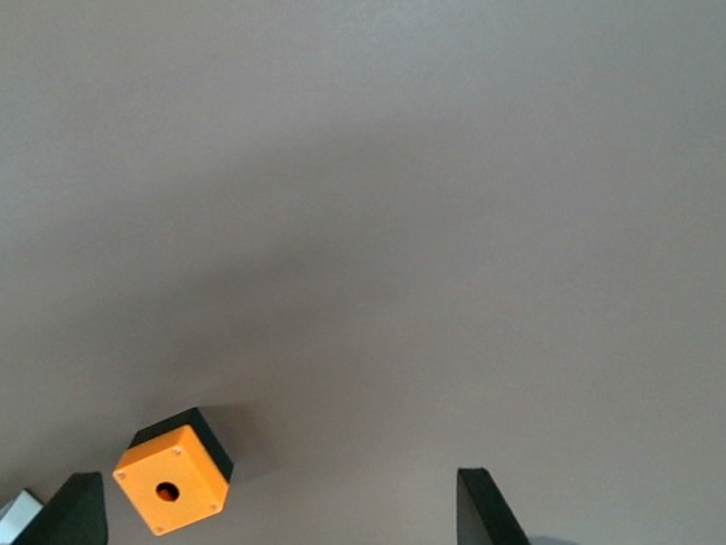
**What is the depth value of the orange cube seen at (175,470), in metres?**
0.516m

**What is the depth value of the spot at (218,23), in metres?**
0.456m

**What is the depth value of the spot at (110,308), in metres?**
0.531m

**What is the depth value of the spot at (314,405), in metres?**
0.569m

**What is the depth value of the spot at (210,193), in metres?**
0.500m

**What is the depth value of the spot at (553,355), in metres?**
0.558m

